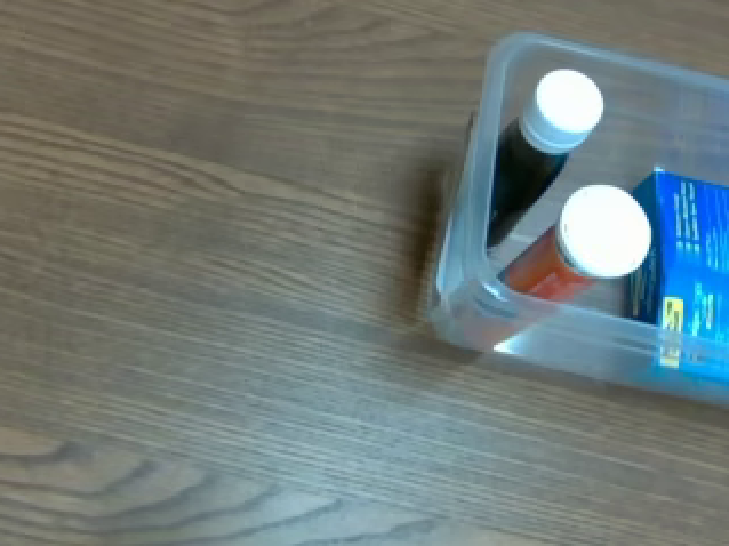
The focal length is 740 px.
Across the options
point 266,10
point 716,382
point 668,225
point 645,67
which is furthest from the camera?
point 266,10

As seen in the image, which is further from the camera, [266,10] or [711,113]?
[266,10]

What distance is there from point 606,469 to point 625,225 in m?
0.171

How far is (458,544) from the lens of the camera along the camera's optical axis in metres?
0.359

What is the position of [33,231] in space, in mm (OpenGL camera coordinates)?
(-169, 21, -370)

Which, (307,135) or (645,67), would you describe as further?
(307,135)

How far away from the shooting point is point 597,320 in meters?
0.310

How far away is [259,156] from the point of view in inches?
16.14

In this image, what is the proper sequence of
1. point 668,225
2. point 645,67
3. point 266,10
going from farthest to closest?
point 266,10 > point 668,225 > point 645,67

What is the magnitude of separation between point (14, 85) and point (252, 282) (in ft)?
0.551

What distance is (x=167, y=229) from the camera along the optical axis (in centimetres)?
38.5

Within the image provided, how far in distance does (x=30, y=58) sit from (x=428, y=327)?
0.261 metres

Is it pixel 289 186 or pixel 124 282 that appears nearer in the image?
pixel 124 282

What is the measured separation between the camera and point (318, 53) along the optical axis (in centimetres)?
44.1

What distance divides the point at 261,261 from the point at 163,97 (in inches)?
4.31

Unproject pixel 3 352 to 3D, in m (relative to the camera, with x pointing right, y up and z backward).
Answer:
(-0.174, -0.038, -0.346)

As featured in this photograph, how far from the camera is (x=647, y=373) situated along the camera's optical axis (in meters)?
0.385

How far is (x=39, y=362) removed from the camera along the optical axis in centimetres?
34.8

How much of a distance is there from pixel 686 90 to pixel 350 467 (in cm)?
23.9

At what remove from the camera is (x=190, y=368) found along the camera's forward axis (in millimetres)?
362

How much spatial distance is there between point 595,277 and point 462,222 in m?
0.079

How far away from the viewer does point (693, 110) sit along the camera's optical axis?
37.5cm

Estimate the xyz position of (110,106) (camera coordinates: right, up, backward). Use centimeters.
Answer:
(-13.8, 9.0, -40.3)
